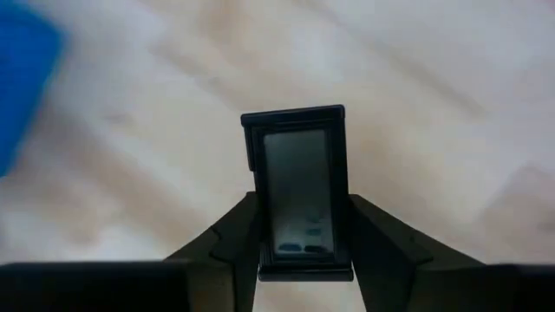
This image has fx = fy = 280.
Robot, how far forward along the approach axis is the blue basket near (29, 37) from your fingertips? [millimetres]
=> 113
Distance and direction, both horizontal and vertical, from the gripper's aim to the blue basket? [millimetres] Count left and up as positive.
=> (182, 66)
